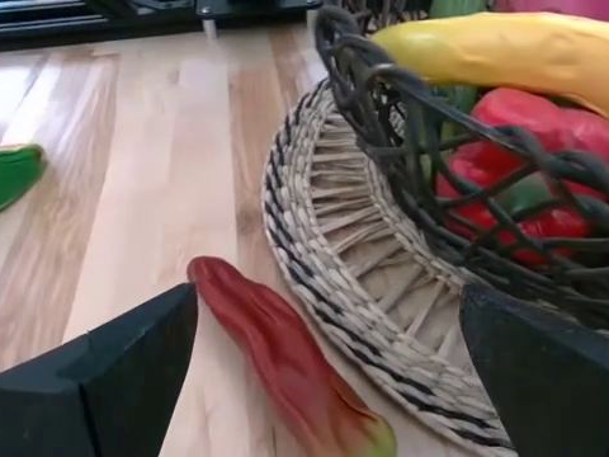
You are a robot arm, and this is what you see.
Looking at the red pepper near (287, 362) and the pale woven mat near (390, 298), the one further back is the pale woven mat.
The image puts the spot at pixel (185, 61) at a depth of 0.39 m.
The red pepper near (287, 362) and the pale woven mat near (390, 298) are 0.07 m apart.
